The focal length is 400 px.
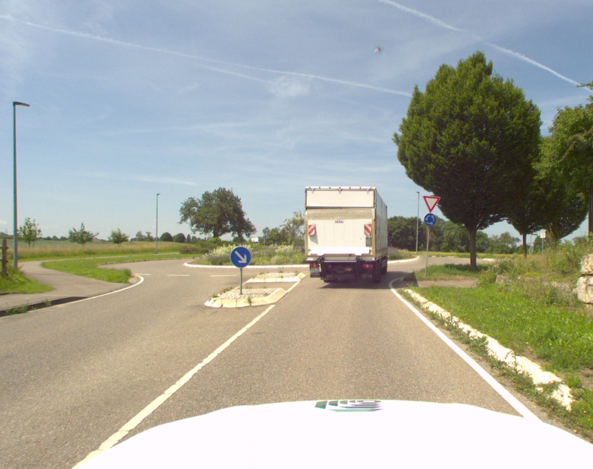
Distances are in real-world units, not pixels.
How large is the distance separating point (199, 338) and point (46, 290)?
412 inches

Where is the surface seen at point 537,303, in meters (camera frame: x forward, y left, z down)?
(8.37, -5.37, 1.52)

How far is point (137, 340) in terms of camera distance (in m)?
7.18

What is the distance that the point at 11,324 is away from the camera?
9154 millimetres

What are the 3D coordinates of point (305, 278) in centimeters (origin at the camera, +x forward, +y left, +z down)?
(1858, -52, 203)

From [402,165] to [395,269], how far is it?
6675 millimetres

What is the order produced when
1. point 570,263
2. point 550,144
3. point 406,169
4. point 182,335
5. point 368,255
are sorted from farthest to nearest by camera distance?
point 406,169
point 368,255
point 550,144
point 570,263
point 182,335

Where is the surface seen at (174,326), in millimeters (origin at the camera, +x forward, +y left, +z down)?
(8331, 2371, 1816)

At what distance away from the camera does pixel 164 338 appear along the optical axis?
716 cm

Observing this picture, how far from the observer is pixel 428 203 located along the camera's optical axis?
17958 millimetres

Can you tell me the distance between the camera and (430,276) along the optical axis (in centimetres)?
1750

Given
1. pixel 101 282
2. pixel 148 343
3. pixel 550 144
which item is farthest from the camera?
pixel 101 282

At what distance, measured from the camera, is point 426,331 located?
6.88m

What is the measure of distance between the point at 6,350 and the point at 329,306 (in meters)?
6.32

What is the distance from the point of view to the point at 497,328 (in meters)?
6.05

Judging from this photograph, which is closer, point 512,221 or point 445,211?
point 445,211

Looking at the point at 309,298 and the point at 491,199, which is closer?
the point at 309,298

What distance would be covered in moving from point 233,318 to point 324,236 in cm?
600

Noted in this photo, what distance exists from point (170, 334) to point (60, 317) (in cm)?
391

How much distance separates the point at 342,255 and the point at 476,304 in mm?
6006

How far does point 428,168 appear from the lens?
717 inches

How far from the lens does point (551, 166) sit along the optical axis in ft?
35.0

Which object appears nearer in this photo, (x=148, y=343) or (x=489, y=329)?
(x=489, y=329)
